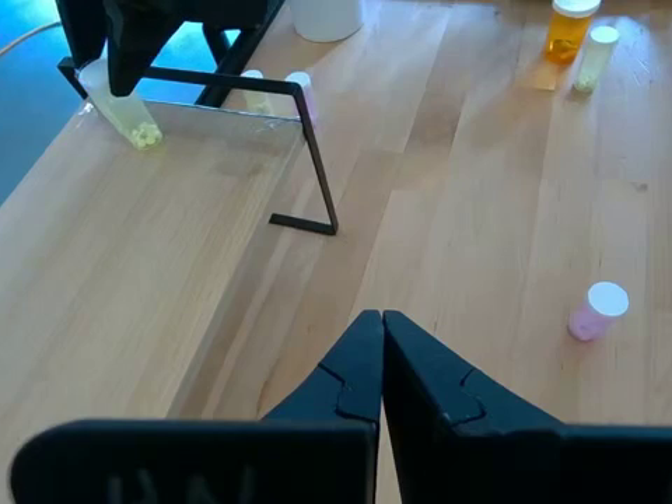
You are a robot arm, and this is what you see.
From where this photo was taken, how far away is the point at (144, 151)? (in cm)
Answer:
33.4cm.
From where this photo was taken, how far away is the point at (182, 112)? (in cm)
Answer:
34.9cm.
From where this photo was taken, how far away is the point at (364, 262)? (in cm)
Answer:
42.9cm.
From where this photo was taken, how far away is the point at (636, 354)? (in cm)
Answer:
35.1cm.
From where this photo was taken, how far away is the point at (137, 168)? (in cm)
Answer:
32.6cm.
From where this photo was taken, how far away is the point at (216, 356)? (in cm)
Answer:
40.3cm.
